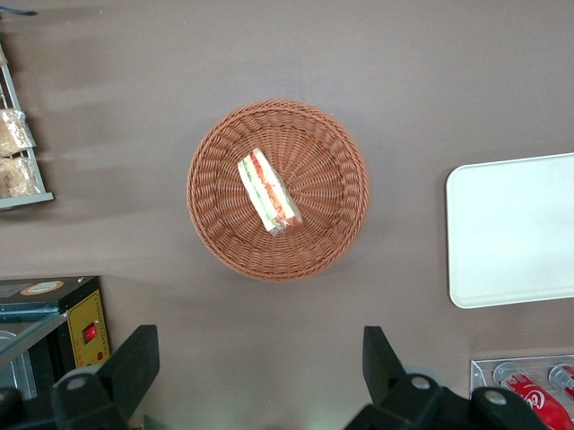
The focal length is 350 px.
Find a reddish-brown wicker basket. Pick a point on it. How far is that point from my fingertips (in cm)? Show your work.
Where the fingertips would meet: at (263, 331), depth ≈ 16.3 cm
Reddish-brown wicker basket: at (317, 160), depth ≈ 59.2 cm
Forward = object depth - fingertip depth = 59.2 - 16.3 = 42.9 cm
Right of the fingertips ≈ 6.1 cm
Down from the fingertips ≈ -15.3 cm
Total distance = √(forward² + right² + down²) = √(42.9² + 6.1² + (-15.3)²) = 46.0 cm
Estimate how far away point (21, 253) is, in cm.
64.3
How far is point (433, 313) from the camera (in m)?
0.659
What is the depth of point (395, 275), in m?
0.645
